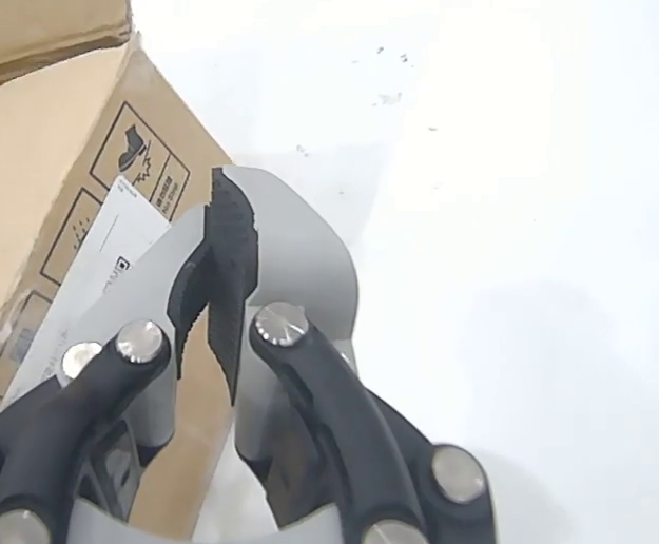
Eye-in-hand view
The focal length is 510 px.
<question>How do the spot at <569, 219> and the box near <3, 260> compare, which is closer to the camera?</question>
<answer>box near <3, 260></answer>
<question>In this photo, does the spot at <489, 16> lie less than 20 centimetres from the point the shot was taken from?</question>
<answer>no</answer>
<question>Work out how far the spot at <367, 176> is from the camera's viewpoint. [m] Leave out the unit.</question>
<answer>0.303</answer>
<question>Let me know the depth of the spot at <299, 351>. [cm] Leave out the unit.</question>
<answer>8.4</answer>
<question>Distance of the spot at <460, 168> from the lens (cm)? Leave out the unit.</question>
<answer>28.6</answer>
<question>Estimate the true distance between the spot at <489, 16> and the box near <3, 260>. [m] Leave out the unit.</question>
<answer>0.316</answer>
